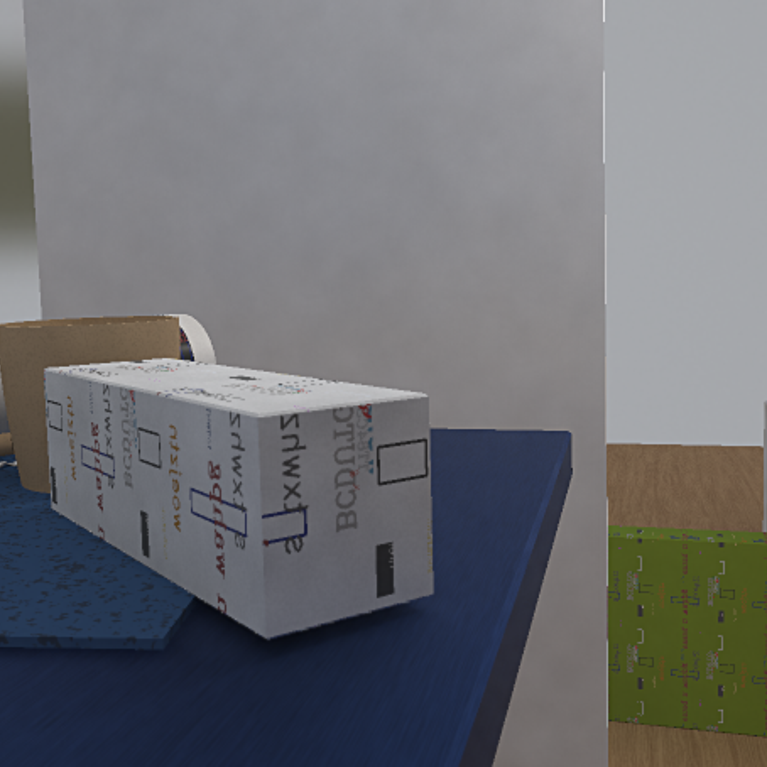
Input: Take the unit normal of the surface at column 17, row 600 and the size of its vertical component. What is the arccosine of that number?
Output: Approximately 0°.
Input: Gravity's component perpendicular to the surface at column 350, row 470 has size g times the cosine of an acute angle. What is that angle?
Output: Approximately 90°.
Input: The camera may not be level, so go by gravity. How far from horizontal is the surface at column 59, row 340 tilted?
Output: Approximately 89°.
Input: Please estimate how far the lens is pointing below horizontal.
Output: Approximately 7°.
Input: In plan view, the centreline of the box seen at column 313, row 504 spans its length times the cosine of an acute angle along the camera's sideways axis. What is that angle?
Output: Approximately 54°.
